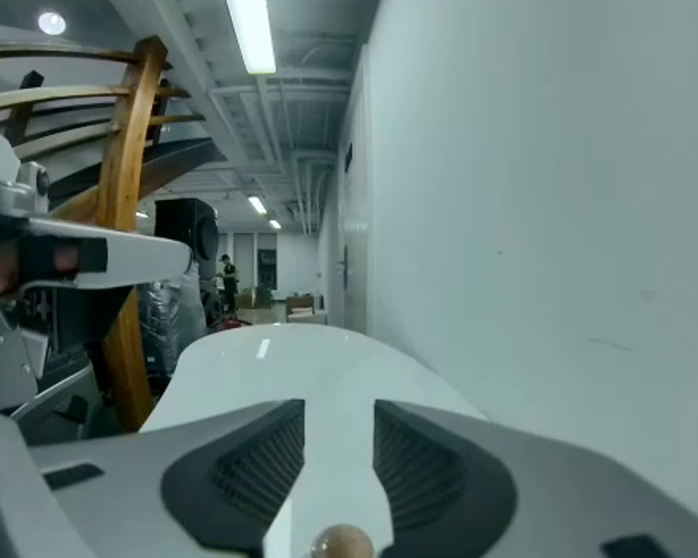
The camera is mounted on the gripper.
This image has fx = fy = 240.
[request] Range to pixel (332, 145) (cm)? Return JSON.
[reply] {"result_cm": 203.0}
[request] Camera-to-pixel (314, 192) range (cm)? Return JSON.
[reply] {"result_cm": 285.5}
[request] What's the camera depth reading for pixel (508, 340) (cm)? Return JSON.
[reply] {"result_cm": 27.2}
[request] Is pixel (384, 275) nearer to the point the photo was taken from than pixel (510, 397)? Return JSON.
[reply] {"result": false}
